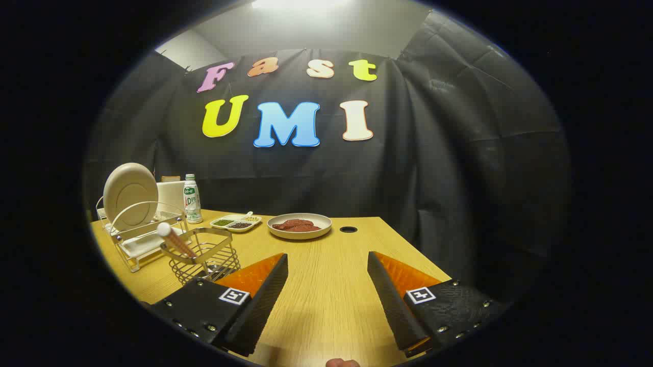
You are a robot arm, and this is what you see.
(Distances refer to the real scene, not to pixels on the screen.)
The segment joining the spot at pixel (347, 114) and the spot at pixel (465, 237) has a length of 0.920 meters.
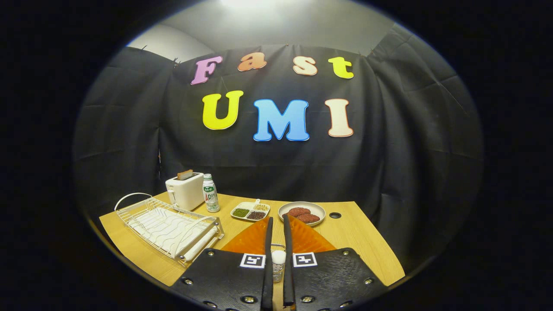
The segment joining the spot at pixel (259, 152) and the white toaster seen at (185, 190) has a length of 0.504 meters.
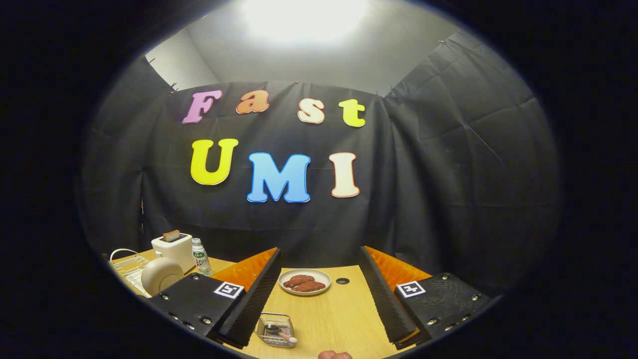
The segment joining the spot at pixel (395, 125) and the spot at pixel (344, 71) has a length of 0.878 meters.
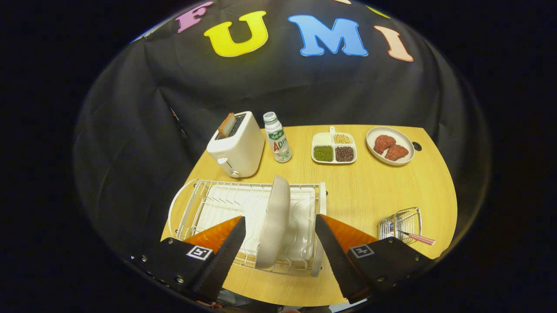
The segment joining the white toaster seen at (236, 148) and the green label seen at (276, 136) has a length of 0.122 meters.
